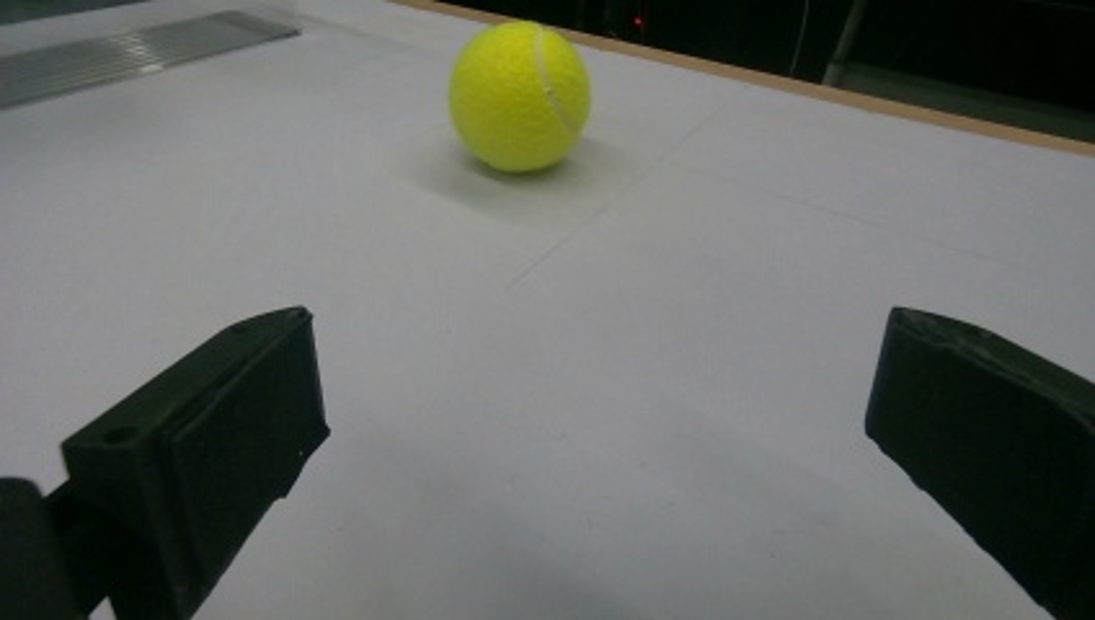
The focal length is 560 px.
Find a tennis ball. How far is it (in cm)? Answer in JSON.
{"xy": [517, 86], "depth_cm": 23.0}
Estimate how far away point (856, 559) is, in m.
0.136
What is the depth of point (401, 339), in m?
0.186
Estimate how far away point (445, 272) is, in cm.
21.4
